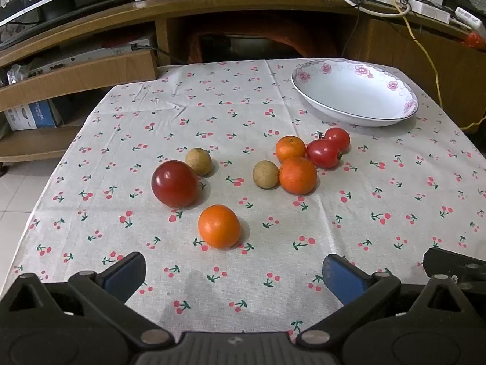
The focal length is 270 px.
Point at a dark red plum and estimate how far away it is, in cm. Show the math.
Pixel: (175, 183)
Endpoints: (173, 160), (177, 209)
Size in the image = √((177 - 173)² + (209 - 160)²) = 49 px
Real size ≈ 4.3 cm
Depth = focal length × real size / size in the image = 270 × 4.3 / 49 = 23.7 cm
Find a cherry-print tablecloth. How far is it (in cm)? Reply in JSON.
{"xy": [398, 193], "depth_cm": 24.2}
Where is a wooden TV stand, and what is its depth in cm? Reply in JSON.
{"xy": [269, 6], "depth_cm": 41.3}
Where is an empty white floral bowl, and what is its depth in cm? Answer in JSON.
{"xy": [355, 93], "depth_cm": 36.9}
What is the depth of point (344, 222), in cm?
22.6
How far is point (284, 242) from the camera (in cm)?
21.8
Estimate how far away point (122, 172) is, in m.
0.285
